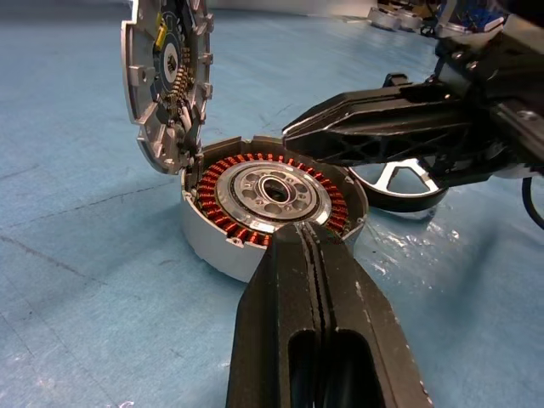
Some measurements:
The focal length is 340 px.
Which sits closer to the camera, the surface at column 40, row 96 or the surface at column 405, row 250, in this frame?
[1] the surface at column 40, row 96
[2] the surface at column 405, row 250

[2] the surface at column 405, row 250

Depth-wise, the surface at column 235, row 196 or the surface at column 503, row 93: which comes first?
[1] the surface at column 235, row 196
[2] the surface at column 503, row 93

[2] the surface at column 503, row 93

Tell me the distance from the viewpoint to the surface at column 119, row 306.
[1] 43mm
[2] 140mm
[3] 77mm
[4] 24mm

[2] 140mm

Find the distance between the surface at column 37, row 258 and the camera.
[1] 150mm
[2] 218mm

[1] 150mm

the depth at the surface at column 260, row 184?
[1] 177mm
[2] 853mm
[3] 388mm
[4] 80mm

[1] 177mm

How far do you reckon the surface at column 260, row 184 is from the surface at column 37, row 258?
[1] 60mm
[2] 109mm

[2] 109mm

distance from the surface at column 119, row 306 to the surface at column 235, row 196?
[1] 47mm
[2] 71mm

[2] 71mm

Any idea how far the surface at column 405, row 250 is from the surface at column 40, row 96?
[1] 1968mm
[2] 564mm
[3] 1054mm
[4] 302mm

[4] 302mm

